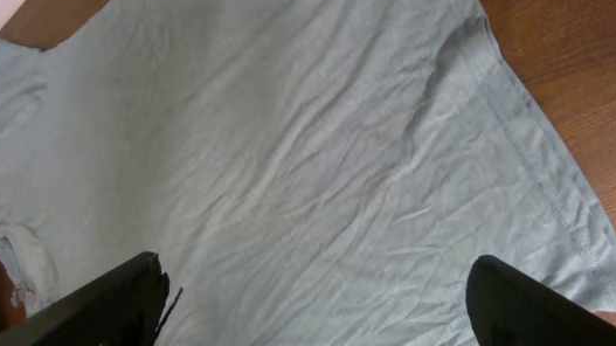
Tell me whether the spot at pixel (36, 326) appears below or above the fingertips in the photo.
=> In the photo, the spot at pixel (36, 326) is below the fingertips.
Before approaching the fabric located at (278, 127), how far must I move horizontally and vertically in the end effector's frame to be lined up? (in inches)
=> The sideways and vertical offset from the gripper's axis to the fabric located at (278, 127) is 1.5 inches to the left and 2.9 inches down.
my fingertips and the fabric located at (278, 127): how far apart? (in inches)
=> The separation between the fingertips and the fabric located at (278, 127) measures 10.8 inches.
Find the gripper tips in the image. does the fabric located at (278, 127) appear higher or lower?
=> In the image, the fabric located at (278, 127) appears higher than the gripper tips.
